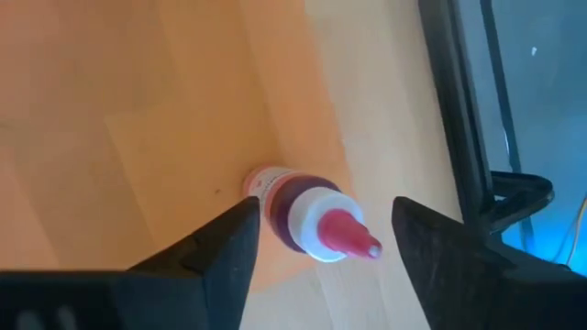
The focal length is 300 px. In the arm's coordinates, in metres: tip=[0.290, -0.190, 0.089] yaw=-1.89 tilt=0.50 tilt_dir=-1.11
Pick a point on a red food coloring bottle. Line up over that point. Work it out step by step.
Red food coloring bottle: at (307, 218)
Going straight down, the gripper lands at: (315, 213)
Error right in the picture: about -0.002 m
Error up in the picture: about -0.003 m
Picture right, in the arm's axes = (cos(yaw), sin(yaw)) = (cos(-1.89), sin(-1.89)) = (-0.314, -0.949)
Picture up, in the arm's axes = (-sin(yaw), cos(yaw)) = (0.949, -0.314)
Move = error right * picture right + error up * picture up = -0.002 * (-0.314, -0.949) + (-0.003) * (0.949, -0.314) = (-0.002, 0.003) m
Target = tip + move = (0.290, -0.190) + (-0.002, 0.003) = (0.288, -0.187) m
Length of the move = sqrt((-0.002)^2 + 0.003^2) = 0.004 m
Lined up before moving (within 0.02 m)? 0.004 < 0.02, so yes
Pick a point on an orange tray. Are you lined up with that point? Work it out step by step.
Orange tray: at (110, 92)
Going straight down, the gripper lands at: (315, 213)
Error right in the picture: about -0.085 m
Error up in the picture: about 0.059 m
Picture right, in the arm's axes = (cos(yaw), sin(yaw)) = (cos(-1.89), sin(-1.89)) = (-0.314, -0.949)
Picture up, in the arm's axes = (-sin(yaw), cos(yaw)) = (0.949, -0.314)
Move = error right * picture right + error up * picture up = -0.085 * (-0.314, -0.949) + 0.059 * (0.949, -0.314) = (0.083, 0.062) m
Target = tip + move = (0.290, -0.190) + (0.083, 0.062) = (0.373, -0.128) m
Length of the move = sqrt(0.083^2 + 0.062^2) = 0.104 m
Lined up (within 0.02 m)? 0.104 >= 0.02, so no
